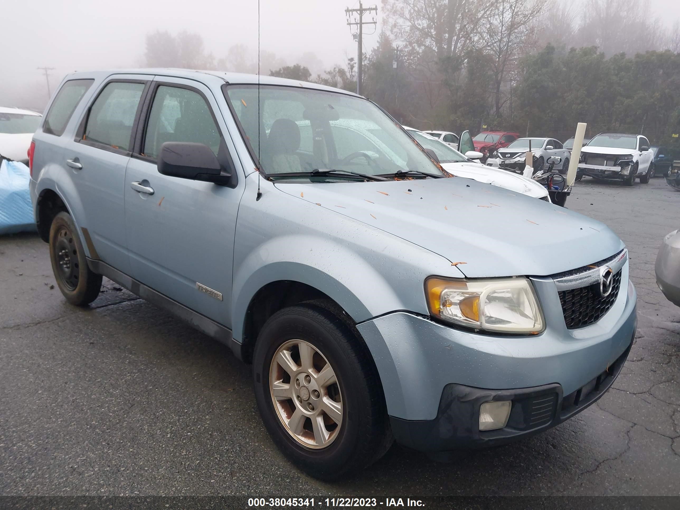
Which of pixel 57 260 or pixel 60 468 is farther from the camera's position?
pixel 57 260

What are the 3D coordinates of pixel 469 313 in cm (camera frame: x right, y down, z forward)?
(47, 21, 192)

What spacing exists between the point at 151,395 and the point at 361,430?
60.2 inches

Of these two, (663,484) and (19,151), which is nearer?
(663,484)

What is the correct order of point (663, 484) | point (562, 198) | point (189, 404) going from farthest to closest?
point (562, 198)
point (189, 404)
point (663, 484)

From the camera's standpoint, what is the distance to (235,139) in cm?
276

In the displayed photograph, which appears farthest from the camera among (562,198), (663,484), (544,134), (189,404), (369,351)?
(544,134)

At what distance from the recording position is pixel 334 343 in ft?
6.96

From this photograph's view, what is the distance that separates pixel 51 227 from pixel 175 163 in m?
2.34

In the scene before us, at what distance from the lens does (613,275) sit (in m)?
2.42

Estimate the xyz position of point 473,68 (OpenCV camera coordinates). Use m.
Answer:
(8.99, -12.57, 35.69)

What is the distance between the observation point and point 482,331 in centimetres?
193

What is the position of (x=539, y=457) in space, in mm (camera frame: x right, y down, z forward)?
(997, 1013, 2645)

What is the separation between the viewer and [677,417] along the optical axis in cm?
308

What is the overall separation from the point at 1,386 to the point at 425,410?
257cm

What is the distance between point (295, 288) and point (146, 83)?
191 cm

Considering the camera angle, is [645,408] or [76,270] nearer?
[645,408]

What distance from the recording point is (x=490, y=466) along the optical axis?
256cm

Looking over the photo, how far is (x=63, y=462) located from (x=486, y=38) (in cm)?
4120

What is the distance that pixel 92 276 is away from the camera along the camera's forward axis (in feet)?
13.3

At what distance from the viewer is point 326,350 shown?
2.17 meters

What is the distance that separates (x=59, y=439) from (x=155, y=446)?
0.48m

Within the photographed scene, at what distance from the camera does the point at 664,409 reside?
3.16 metres
